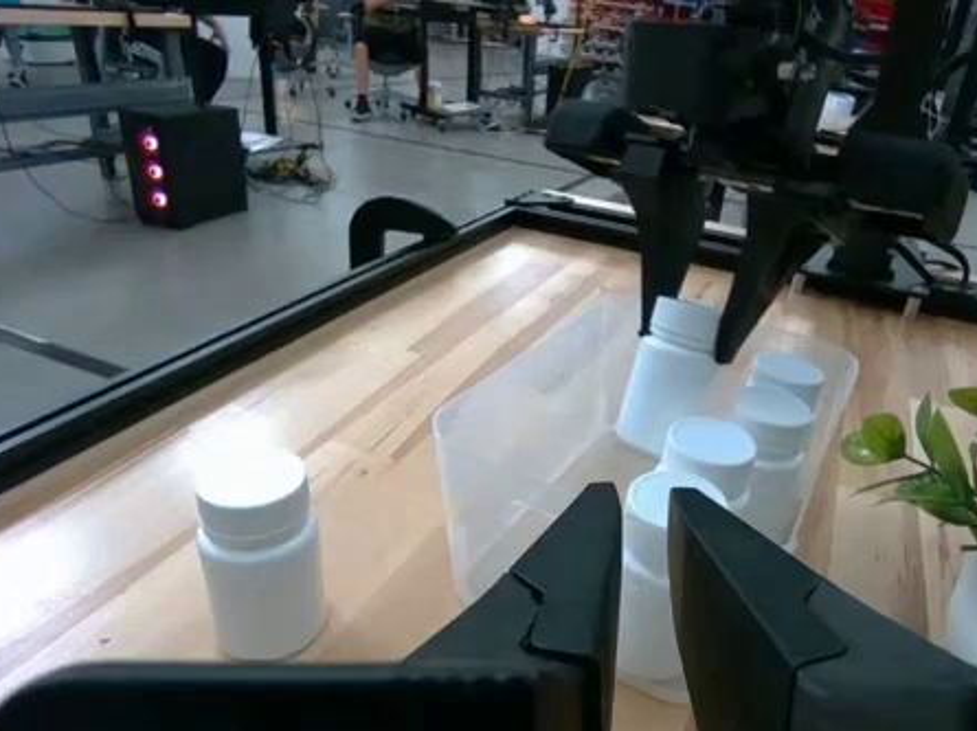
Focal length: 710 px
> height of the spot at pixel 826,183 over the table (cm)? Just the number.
16.5
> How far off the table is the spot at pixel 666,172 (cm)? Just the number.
15.7
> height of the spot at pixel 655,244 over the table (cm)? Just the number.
12.5
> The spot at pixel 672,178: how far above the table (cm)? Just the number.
15.4
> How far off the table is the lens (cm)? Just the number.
21.7
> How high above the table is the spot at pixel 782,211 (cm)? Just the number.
15.3
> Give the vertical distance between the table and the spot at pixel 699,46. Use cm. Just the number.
21.1
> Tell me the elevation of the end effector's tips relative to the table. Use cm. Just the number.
14.9
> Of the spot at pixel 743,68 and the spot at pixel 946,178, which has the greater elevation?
spot at pixel 743,68
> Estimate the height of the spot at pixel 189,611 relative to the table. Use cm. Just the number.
0.0
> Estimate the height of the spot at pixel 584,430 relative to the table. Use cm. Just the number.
0.0
